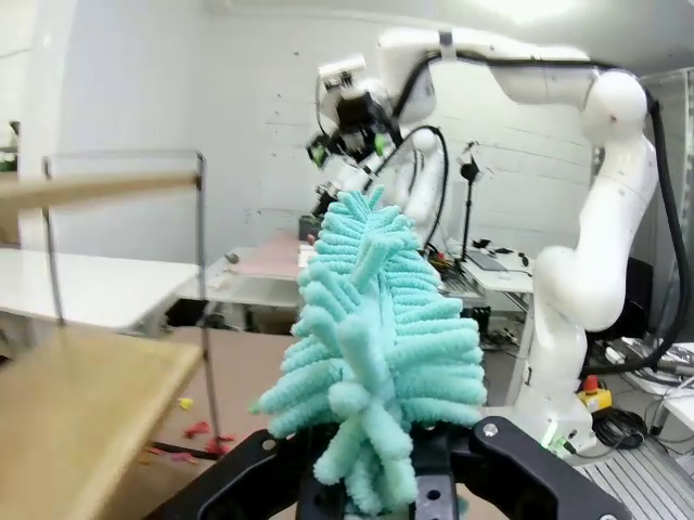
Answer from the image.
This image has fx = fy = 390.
Between the spot at x=229, y=298 and the spot at x=523, y=65, which is further from where the shot was taken? the spot at x=229, y=298
I want to know how far the spot at x=523, y=65 is from the spot at x=398, y=78. No need to be exact. 0.2 m
closest to cam between the spot at x=599, y=204 and the spot at x=537, y=142? the spot at x=599, y=204
Give me the depth of the spot at x=398, y=78. No need to be exact. 0.7 m
